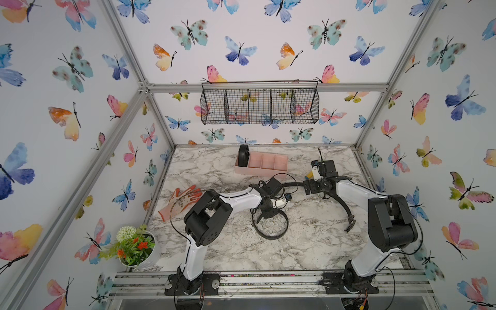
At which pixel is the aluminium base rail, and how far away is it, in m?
(295, 283), 0.766 m
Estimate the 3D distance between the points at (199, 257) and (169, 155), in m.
0.830
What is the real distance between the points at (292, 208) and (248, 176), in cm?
29.4
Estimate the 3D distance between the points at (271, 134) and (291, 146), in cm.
14.8
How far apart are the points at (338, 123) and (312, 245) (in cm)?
71.4
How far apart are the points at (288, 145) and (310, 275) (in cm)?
75.6
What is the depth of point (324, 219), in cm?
92.5
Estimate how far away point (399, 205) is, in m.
0.498
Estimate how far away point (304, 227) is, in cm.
90.5
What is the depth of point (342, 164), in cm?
114.2
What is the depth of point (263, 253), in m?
0.831
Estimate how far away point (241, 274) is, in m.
0.783
